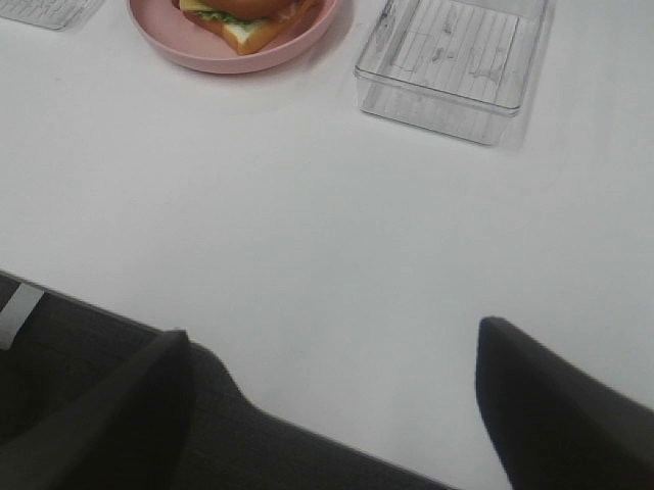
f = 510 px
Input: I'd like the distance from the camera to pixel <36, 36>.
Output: Somewhere near 49.6 cm.
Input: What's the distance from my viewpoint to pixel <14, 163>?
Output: Depth: 42.2 cm.
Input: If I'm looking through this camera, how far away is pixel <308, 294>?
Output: 36.2 cm or so.
